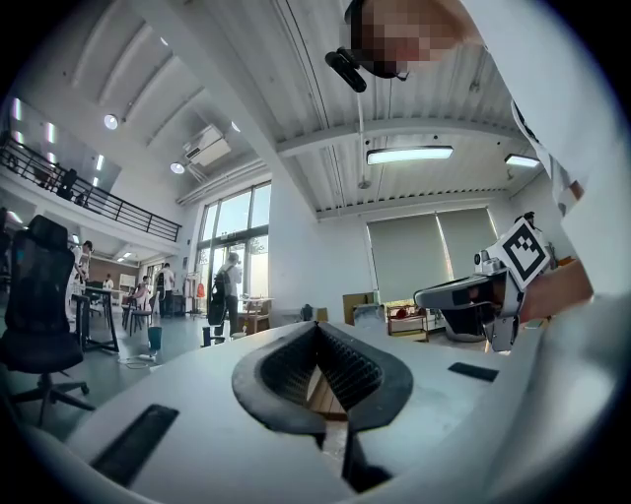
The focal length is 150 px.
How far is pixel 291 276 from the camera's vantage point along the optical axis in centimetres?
365.1

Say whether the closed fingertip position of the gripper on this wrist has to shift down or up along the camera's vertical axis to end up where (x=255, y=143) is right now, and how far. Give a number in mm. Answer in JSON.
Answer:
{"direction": "up", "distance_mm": 1352}

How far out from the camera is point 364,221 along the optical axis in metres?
3.58

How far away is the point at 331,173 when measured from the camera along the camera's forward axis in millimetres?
2555

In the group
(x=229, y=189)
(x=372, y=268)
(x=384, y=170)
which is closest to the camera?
(x=384, y=170)

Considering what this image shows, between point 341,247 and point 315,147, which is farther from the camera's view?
point 341,247

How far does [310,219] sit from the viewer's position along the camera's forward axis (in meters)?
3.72

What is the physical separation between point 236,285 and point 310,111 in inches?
116.29

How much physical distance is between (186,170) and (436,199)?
941.8cm

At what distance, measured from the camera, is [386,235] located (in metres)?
3.45

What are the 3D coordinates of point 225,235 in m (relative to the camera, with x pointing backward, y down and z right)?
(-5.038, -0.503, -3.302)

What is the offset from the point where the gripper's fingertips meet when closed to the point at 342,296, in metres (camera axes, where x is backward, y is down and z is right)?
(-3.146, 1.027, 0.628)

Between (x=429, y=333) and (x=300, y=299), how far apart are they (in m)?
3.00

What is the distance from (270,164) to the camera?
1.89m

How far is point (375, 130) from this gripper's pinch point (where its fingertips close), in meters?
2.16

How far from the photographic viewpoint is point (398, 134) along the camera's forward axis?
1.48 m

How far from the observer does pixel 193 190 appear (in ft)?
17.36

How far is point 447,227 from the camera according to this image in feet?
10.17

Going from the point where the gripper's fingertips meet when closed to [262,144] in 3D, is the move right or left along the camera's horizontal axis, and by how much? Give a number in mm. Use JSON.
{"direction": "left", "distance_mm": 639}

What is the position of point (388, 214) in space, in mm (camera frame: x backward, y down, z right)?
(-3494, -894, 1883)

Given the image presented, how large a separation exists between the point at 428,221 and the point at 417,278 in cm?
150.0

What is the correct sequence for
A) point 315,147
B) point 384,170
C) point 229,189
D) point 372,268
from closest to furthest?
point 315,147, point 384,170, point 372,268, point 229,189

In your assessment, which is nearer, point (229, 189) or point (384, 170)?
point (384, 170)

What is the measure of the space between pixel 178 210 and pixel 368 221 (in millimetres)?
8104

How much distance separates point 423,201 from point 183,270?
8.51 metres

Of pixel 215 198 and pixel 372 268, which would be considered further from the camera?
pixel 215 198

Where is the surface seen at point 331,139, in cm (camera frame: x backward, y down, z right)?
(-160.3, -137.3, 21.5)
